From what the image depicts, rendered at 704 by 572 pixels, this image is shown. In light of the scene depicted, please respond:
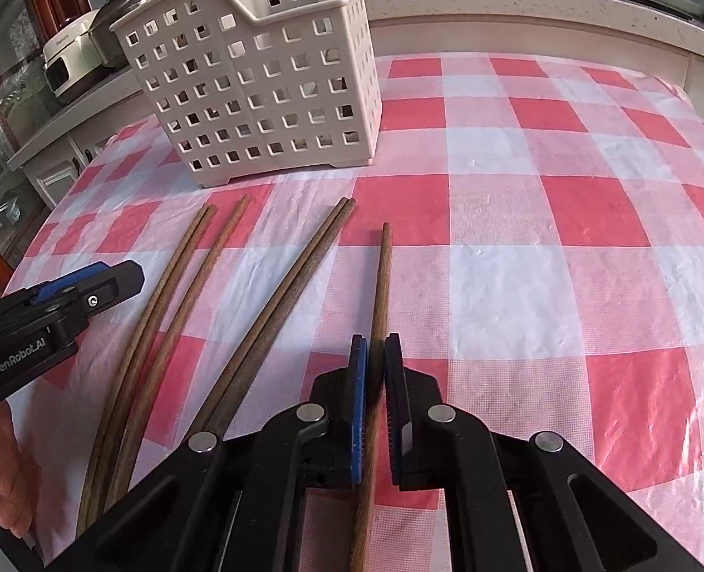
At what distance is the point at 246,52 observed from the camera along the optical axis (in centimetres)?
15.1

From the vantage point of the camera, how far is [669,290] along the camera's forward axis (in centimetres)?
11.3

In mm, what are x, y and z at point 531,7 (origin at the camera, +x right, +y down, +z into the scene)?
(189, -298, 240)

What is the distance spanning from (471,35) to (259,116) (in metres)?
0.29

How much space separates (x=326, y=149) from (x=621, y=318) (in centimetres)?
19.0

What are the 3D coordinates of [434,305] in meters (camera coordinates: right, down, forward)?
(0.035, 0.008, 0.143)

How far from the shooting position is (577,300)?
0.416ft

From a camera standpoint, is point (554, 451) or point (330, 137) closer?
point (554, 451)

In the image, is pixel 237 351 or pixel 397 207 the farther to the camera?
pixel 397 207

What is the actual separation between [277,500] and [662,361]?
0.15 meters

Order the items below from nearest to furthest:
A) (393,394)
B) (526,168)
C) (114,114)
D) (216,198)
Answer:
1. (393,394)
2. (526,168)
3. (216,198)
4. (114,114)

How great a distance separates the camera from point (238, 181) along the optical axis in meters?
0.24

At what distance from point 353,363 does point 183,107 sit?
0.20m

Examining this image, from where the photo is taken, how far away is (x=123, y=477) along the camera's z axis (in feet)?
0.38

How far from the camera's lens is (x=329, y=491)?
10.7cm

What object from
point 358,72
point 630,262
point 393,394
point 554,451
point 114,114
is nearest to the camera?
point 554,451

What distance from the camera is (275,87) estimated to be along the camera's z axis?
170mm

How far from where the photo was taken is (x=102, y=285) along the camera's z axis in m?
0.14

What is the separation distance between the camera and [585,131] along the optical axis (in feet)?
0.64

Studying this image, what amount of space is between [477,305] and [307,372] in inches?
3.00

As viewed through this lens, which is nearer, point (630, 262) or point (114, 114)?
point (630, 262)

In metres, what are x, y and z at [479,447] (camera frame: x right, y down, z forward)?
(0.027, 0.036, 0.066)

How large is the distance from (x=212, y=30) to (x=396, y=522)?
0.24 meters
